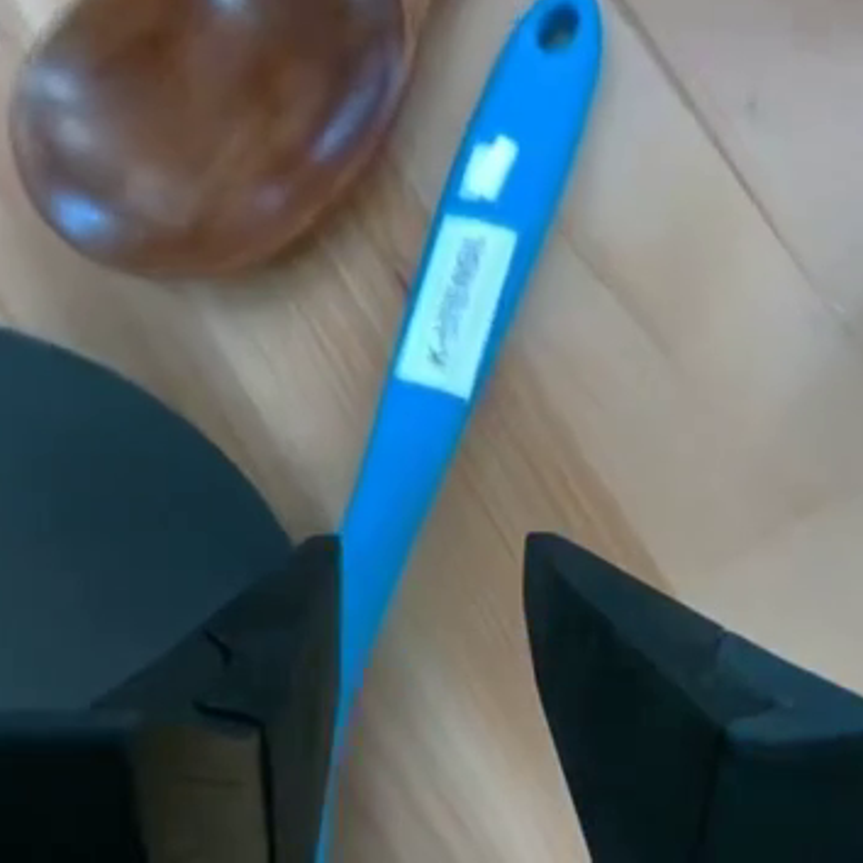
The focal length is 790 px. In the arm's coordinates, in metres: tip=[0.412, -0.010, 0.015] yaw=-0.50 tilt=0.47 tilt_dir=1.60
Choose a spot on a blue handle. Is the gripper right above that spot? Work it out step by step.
Blue handle: at (442, 327)
Going straight down, the gripper lands at: (464, 552)
Gap right in the image: about -0.001 m
Gap up in the image: about 0.035 m
Image right, in the arm's axes = (cos(yaw), sin(yaw)) = (cos(-0.50), sin(-0.50)) = (0.878, -0.479)
Image up, in the arm's axes = (-sin(yaw), cos(yaw)) = (0.479, 0.878)
Move = gap right * image right + gap up * image up = -0.001 * (0.878, -0.479) + 0.035 * (0.479, 0.878) = (0.016, 0.031) m
New position = tip + move = (0.412, -0.010) + (0.016, 0.031) = (0.428, 0.021) m
Length of the move = sqrt(0.016^2 + 0.031^2) = 0.035 m
Lined up (within 0.02 m)? 0.035 >= 0.02, so no
